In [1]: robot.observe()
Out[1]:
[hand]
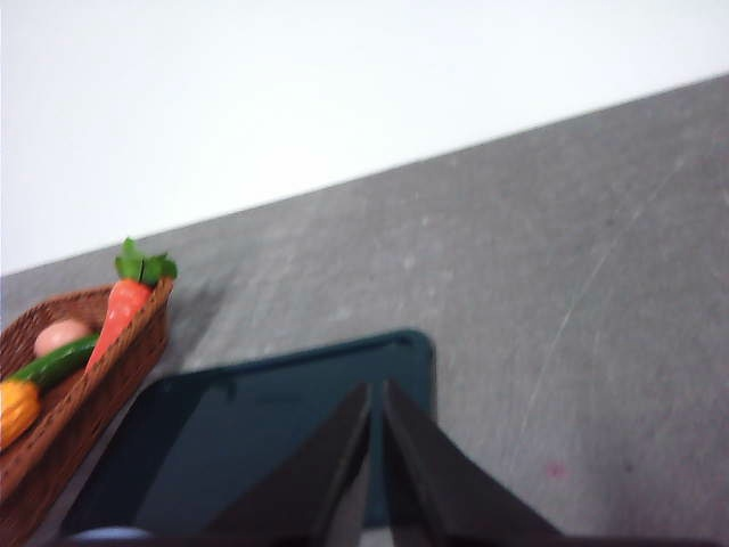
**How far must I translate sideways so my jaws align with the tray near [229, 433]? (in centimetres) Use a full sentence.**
The left-right offset of the tray near [229, 433] with respect to the end effector is 10.8 centimeters left.

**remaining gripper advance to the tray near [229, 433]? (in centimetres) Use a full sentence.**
Projected onto the approach axis, the distance from the fingertips to the tray near [229, 433] comes to 21.2 centimeters.

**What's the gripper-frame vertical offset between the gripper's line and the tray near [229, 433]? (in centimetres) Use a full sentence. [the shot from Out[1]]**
For the arm to point straight at the tray near [229, 433], its up/down shift in the gripper's own frame is 18.0 centimeters down.

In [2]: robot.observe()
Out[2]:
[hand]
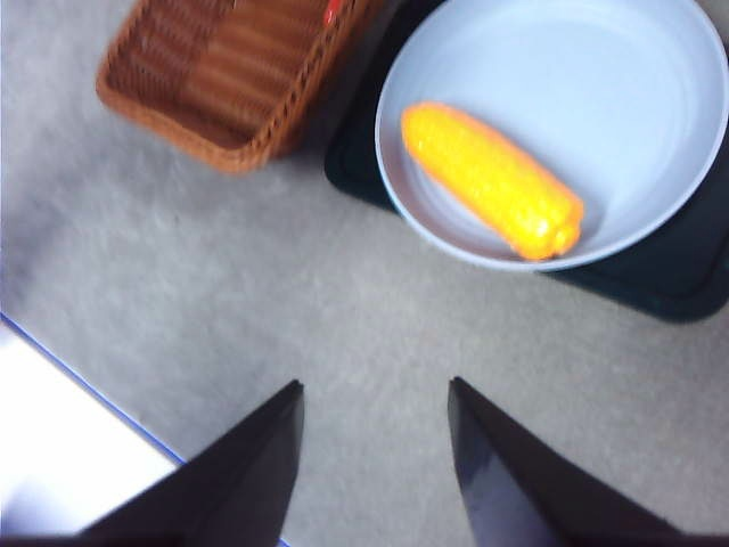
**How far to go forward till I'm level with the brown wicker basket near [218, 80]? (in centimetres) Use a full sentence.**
The brown wicker basket near [218, 80] lies ahead of the gripper tips, along the gripper axis, by 35.8 centimeters.

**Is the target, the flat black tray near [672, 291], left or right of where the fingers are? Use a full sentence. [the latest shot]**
The lateral correction needed for the flat black tray near [672, 291] is to the right.

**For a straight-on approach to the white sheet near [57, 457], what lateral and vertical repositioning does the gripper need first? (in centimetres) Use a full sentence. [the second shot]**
Lining the jaws up with the white sheet near [57, 457] requires a translation of 24.9 centimeters left and 21.1 centimeters down.

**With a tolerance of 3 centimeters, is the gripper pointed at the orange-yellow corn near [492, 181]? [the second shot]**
No.

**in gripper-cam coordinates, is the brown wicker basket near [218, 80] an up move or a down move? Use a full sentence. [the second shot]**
To point right at the brown wicker basket near [218, 80], the image-frame shift for the gripper is up.

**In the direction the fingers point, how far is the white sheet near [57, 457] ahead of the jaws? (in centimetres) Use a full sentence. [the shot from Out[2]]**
The along-axis distance from the fingertips to the white sheet near [57, 457] works out to 22.2 centimeters.

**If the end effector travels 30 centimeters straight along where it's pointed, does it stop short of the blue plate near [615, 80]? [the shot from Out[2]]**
No.

